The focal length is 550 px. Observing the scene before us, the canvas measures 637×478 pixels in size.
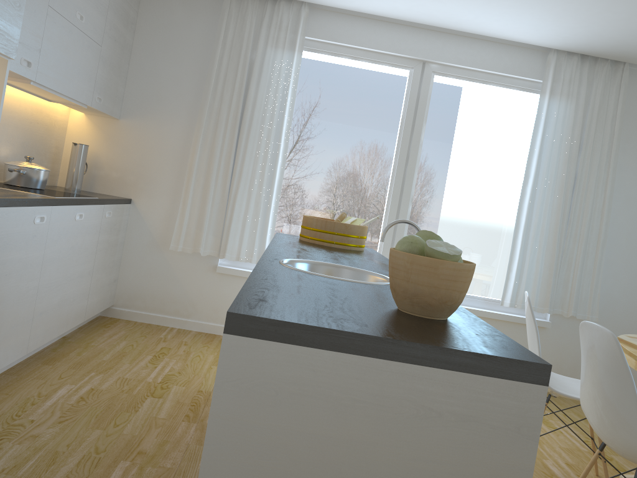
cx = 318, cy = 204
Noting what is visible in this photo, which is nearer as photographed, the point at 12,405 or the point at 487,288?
the point at 12,405

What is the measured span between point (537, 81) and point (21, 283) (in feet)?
13.1

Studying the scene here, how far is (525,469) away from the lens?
1007mm

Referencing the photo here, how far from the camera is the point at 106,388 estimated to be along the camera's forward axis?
2.95 m

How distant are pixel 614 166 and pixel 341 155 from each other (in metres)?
2.20

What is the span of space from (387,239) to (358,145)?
811mm

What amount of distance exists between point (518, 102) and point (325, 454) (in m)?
4.15

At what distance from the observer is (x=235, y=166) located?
429 cm

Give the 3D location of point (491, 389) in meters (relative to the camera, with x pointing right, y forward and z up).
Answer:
(0.32, 1.00, -0.34)

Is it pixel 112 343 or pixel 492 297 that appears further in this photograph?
pixel 492 297

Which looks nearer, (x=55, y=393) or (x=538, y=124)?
(x=55, y=393)

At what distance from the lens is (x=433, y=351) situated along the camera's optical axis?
998 mm

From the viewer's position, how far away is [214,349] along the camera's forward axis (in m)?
3.98

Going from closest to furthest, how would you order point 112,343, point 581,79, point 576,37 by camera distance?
1. point 112,343
2. point 576,37
3. point 581,79

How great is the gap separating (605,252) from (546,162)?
2.97 feet

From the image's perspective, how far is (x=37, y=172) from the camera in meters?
3.41

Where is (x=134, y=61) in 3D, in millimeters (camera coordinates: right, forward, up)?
(-1452, 4350, 1129)

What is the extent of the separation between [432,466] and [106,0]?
3.66 metres

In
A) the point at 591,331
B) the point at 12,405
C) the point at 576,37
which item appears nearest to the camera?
the point at 591,331

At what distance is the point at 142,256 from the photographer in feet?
14.3

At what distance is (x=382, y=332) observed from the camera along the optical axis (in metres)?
1.03

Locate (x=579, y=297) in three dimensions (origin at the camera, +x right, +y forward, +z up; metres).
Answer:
(2.10, 4.42, -0.75)

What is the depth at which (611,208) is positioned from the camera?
4.51 m
